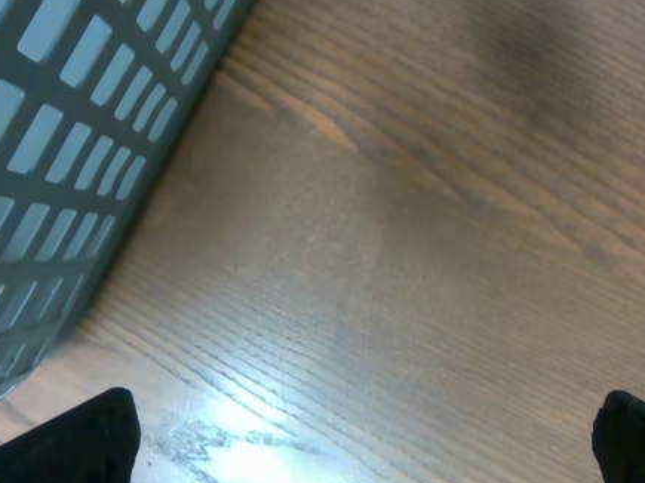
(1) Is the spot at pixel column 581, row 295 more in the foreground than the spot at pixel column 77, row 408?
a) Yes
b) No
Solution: b
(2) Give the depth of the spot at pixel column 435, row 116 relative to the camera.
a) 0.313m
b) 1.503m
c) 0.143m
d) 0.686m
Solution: a
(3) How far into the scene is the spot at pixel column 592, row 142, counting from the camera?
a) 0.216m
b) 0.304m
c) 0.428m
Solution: b
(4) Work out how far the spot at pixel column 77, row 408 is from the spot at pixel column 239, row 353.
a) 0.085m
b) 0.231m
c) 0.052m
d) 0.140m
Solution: b
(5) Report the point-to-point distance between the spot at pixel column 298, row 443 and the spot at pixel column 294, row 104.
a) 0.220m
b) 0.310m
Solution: a
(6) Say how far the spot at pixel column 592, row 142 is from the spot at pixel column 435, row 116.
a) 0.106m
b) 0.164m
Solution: a
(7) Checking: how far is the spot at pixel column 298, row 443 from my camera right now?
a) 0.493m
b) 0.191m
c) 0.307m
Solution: c
